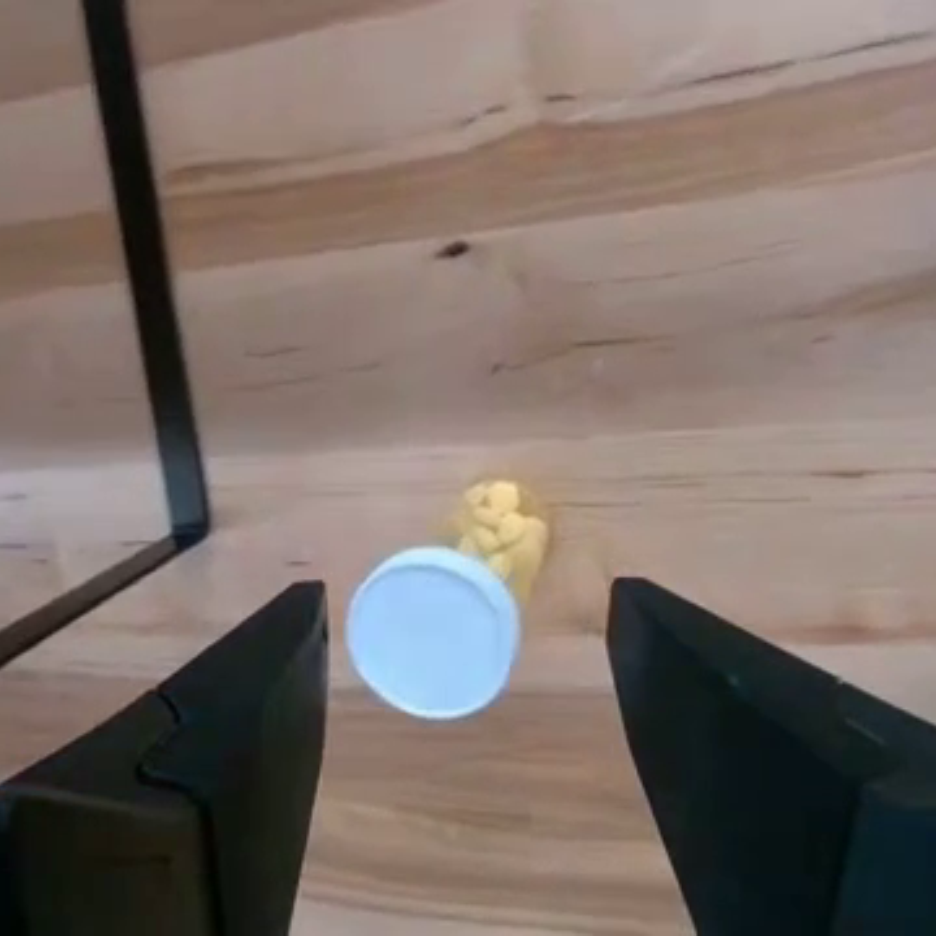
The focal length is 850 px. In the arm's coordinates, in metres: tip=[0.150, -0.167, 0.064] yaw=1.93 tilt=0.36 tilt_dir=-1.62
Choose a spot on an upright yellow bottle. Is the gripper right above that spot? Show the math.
Upright yellow bottle: at (438, 625)
Spot straight below the gripper: (572, 483)
Error right in the image ≈ -0.011 m
Error up in the image ≈ -0.009 m
Image right, in the arm's axes = (cos(yaw), sin(yaw)) = (cos(1.93), sin(1.93)) = (-0.352, 0.936)
Image up, in the arm's axes = (-sin(yaw), cos(yaw)) = (-0.936, -0.352)
Move = error right × image right + error up × image up = -0.011 × (-0.352, 0.936) + (-0.009) × (-0.936, -0.352) = (0.012, -0.007) m
Target = tip + move = (0.150, -0.167) + (0.012, -0.007) = (0.162, -0.174) m
Distance to move = √(0.012² + (-0.007)²) = 0.014 m
Lined up (within 0.02 m)? 0.014 < 0.02, so yes
